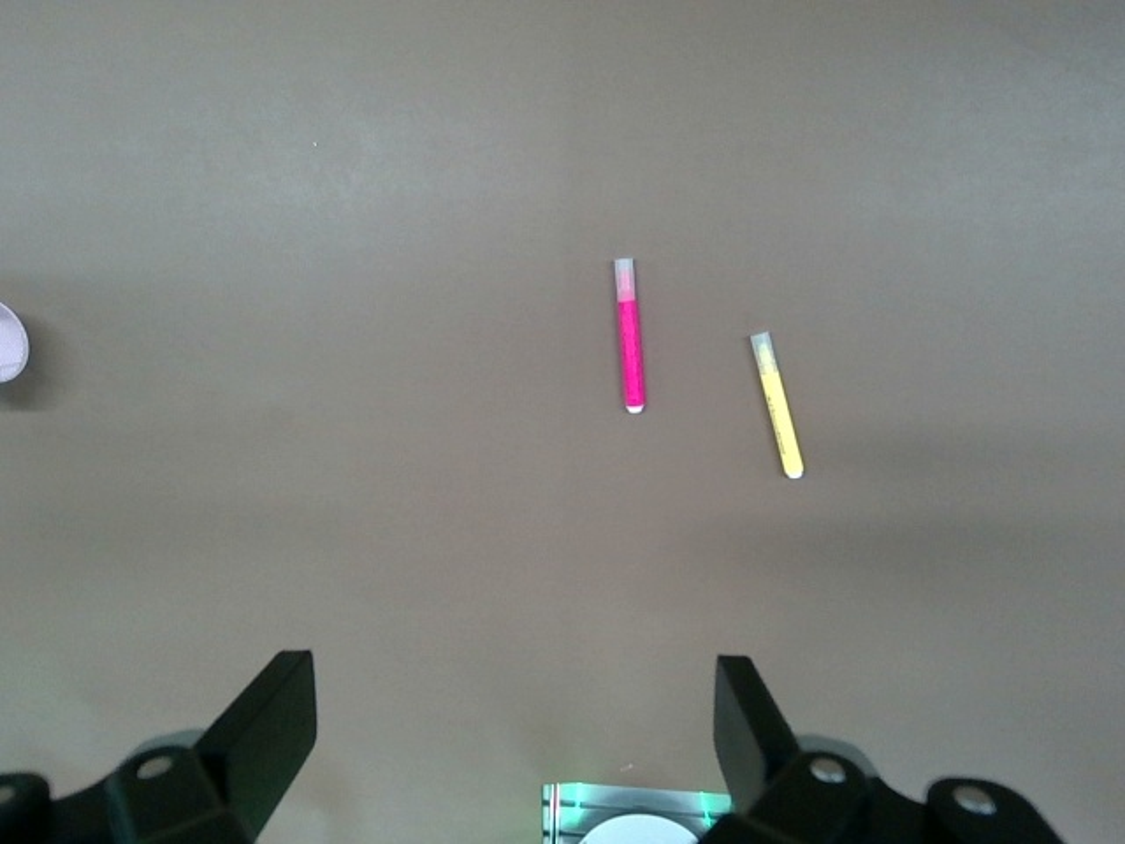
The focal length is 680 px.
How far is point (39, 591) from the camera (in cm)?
70.6
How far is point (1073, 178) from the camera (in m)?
0.531
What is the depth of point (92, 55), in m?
0.578
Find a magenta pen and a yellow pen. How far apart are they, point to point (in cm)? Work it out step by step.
Magenta pen: at (623, 268), depth: about 57.7 cm
Yellow pen: at (763, 347), depth: about 57.5 cm
Difference across the image: about 13.7 cm
Depth difference = 57.7 - 57.5 = 0.2 cm
Total distance = sqrt(difference across the image^2 + depth difference^2) = sqrt(13.7^2 + 0.2^2) = 13.7 cm
